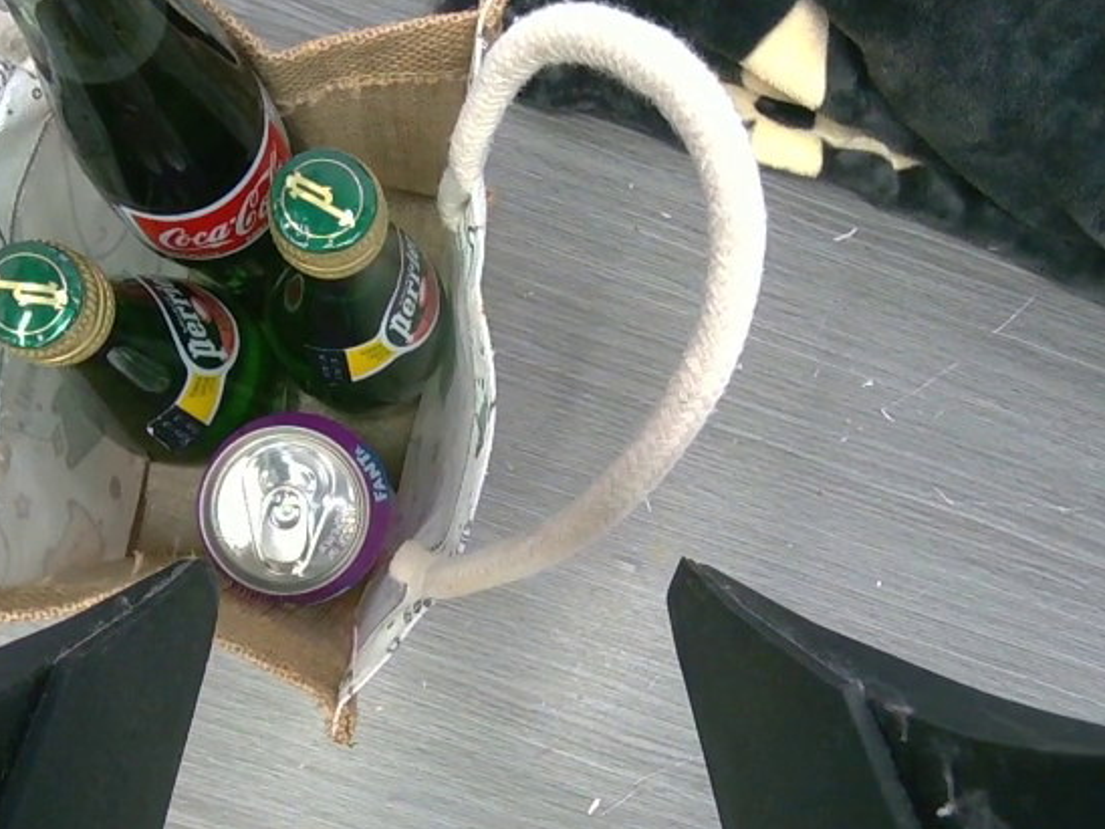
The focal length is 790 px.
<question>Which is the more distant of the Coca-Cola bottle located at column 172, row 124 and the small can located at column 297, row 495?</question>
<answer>The small can</answer>
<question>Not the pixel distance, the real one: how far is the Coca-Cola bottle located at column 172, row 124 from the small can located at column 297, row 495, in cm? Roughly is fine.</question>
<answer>Roughly 11 centimetres</answer>
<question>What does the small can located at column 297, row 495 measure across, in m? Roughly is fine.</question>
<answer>Roughly 0.06 metres</answer>
